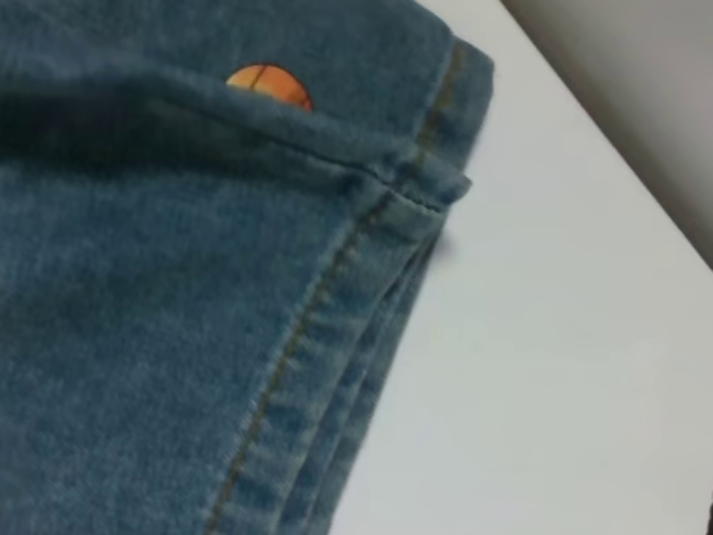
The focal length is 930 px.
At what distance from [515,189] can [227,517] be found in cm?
13.1

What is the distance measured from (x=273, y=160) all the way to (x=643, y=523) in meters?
0.173

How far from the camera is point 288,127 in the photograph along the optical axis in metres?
0.241

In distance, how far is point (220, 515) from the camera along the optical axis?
0.240 m

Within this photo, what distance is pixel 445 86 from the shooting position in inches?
10.73

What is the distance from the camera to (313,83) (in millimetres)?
256

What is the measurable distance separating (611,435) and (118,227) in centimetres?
17.2

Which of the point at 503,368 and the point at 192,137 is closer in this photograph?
the point at 192,137

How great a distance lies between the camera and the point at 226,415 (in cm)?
24.2

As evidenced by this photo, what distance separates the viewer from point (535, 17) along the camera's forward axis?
0.308m

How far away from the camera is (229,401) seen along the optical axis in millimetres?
243

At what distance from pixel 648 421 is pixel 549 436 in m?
0.040

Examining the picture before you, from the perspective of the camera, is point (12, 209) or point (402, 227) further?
point (402, 227)

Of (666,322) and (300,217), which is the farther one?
(666,322)

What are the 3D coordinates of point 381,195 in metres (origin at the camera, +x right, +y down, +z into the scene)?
(0.007, -0.020, 0.260)

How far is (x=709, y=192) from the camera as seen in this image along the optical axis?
0.329m

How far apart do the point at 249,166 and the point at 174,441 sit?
74mm

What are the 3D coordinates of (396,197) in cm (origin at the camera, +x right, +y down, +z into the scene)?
(1.1, -2.0, 26.2)

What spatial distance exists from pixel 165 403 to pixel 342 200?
73 millimetres

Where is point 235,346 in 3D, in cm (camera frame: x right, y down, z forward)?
(-3.2, 2.1, 24.5)

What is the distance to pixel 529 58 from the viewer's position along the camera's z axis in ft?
0.968
